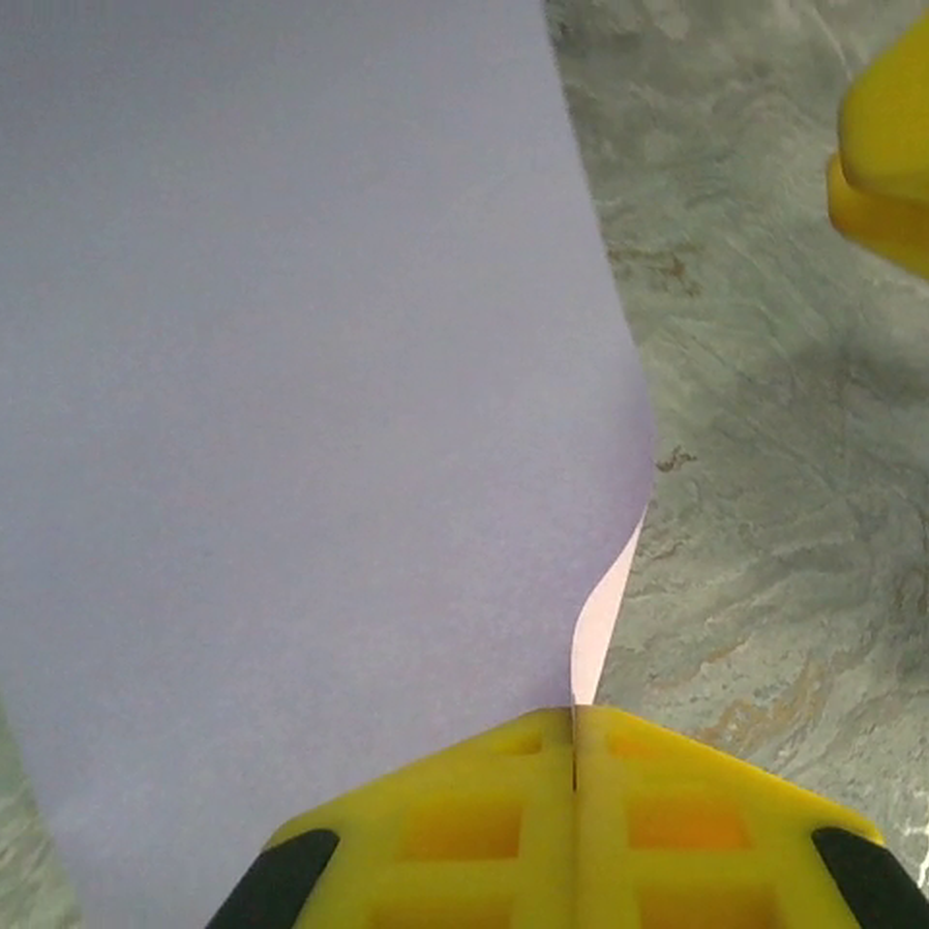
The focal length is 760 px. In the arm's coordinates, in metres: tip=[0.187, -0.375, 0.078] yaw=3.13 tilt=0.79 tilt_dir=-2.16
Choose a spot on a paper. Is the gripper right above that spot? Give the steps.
Paper: pixel (293, 430)
Where the gripper would land: (415, 700)
Error right in the picture ≈ -0.026 m
Error up in the picture ≈ 0.051 m
Picture right, in the arm's axes = (cos(yaw), sin(yaw)) = (cos(3.13), sin(3.13)) = (-1.000, 0.012)
Picture up, in the arm's axes = (-sin(yaw), cos(yaw)) = (-0.012, -1.000)
Move = error right · picture right + error up · picture up = -0.026 · (-1.000, 0.012) + 0.051 · (-0.012, -1.000) = (0.025, -0.051) m
New position = tip + move = (0.187, -0.375) + (0.025, -0.051) = (0.212, -0.426) m
Distance to move = √(0.025² + (-0.051)²) = 0.057 m
Lined up (within 0.02 m)? 0.057 ≥ 0.02, so no
